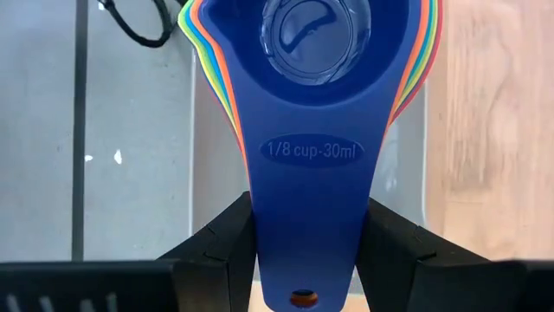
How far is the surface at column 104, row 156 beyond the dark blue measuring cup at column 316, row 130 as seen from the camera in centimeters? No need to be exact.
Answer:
128 centimetres farther.
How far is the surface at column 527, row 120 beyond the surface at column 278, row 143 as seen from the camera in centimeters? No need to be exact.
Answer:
12 centimetres farther.
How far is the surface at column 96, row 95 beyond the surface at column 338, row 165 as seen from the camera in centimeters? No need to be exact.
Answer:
129 centimetres farther.
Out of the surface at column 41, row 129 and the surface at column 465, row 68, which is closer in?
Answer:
It's the surface at column 465, row 68.
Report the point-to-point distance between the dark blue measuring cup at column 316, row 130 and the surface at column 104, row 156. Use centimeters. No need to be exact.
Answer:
Straight line: 154 centimetres.
